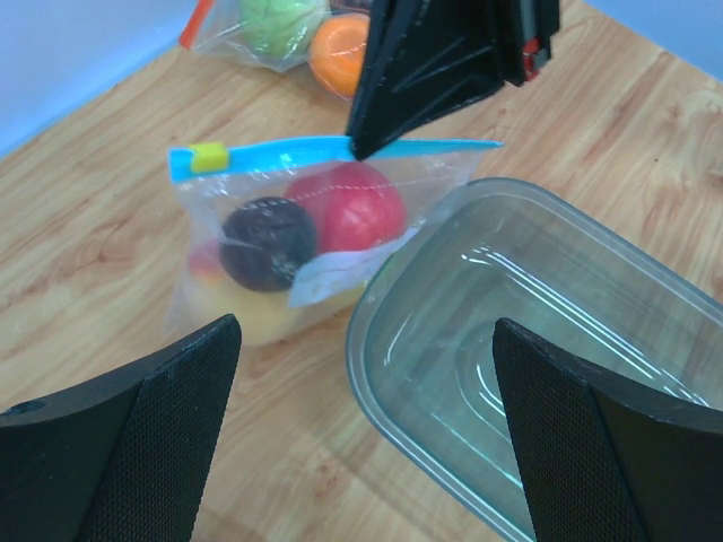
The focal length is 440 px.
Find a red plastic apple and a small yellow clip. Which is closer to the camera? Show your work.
Red plastic apple: pixel (357, 209), depth ≈ 24.4 cm
Small yellow clip: pixel (211, 157), depth ≈ 17.4 cm
Comparison: 17.4 < 24.4
Closer: small yellow clip
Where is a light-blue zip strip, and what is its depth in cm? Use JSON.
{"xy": [295, 153], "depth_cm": 20.1}
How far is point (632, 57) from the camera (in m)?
0.583
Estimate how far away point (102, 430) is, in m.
0.073
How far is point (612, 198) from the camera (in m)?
0.484
